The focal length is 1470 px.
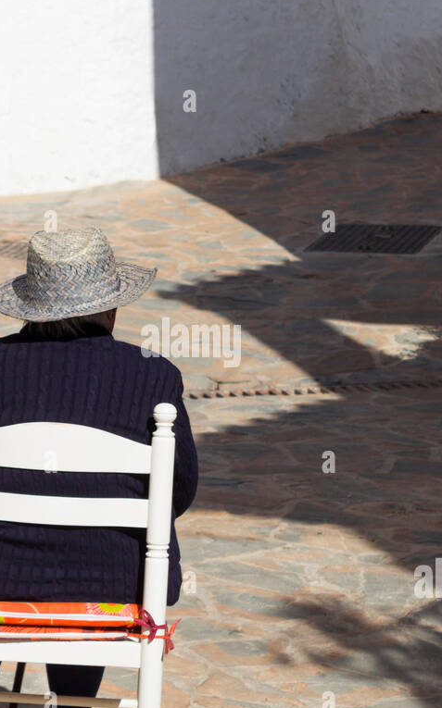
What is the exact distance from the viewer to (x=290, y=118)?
17115 millimetres

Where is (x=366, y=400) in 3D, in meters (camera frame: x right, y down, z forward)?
(0.92, 0.29, 9.33)

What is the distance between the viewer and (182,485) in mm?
3658

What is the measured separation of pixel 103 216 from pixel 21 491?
1052 centimetres

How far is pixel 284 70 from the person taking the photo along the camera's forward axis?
56.1 feet

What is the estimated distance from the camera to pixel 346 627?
5.44m

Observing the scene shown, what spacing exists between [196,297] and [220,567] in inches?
207

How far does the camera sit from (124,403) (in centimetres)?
355

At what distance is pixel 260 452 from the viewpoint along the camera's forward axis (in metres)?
8.16

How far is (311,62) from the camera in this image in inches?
686

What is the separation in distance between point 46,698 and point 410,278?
8.49m

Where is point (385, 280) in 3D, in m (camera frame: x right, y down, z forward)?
(1.31, -0.58, 11.73)

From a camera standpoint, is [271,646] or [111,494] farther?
[271,646]

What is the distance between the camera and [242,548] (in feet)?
21.1

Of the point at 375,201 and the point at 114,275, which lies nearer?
the point at 114,275

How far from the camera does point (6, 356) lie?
3579 millimetres

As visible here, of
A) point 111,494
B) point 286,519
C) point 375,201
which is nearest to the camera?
point 111,494

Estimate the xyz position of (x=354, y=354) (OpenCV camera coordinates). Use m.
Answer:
(0.92, 0.00, 10.16)

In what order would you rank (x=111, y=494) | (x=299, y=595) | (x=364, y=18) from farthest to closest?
(x=364, y=18) > (x=299, y=595) > (x=111, y=494)

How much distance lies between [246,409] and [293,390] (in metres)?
0.49

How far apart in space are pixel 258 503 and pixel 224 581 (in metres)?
1.20

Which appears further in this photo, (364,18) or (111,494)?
(364,18)

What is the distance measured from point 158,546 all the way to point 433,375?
6.67m
